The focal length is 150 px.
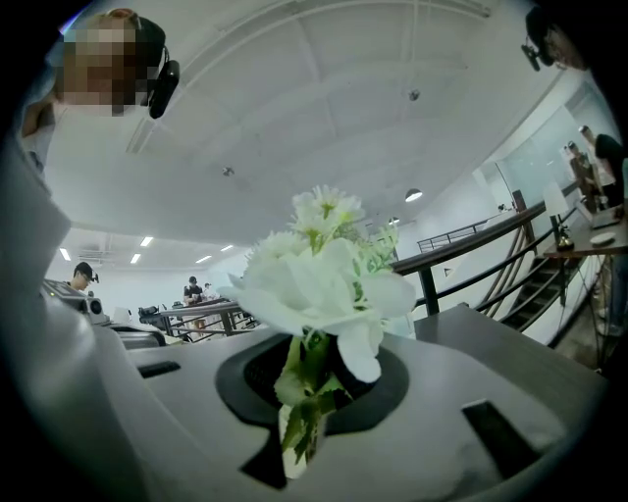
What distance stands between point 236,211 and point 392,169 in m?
4.621

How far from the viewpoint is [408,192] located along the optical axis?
345.7 cm

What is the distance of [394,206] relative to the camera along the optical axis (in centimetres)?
601.8

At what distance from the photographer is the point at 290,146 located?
8.704 feet

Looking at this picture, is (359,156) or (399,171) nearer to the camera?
(359,156)

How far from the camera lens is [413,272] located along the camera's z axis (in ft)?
2.172

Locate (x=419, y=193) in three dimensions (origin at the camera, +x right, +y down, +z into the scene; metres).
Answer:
(2.707, -1.435, 3.285)

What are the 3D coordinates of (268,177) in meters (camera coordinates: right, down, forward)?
(-1.150, -1.722, 3.328)

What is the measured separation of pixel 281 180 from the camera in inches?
140.87

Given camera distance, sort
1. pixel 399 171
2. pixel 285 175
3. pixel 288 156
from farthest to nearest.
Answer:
pixel 399 171
pixel 285 175
pixel 288 156

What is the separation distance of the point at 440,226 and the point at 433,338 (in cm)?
543.4

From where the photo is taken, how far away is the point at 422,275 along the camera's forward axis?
25.76 inches

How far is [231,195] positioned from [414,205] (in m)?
6.206

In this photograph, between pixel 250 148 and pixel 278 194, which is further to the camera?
pixel 278 194

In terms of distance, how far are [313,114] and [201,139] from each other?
1.960m

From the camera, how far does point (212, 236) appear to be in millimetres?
2797

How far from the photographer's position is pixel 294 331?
0.253 feet

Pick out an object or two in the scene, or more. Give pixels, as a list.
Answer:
- white blooms [319, 275]
- green stems [302, 402]
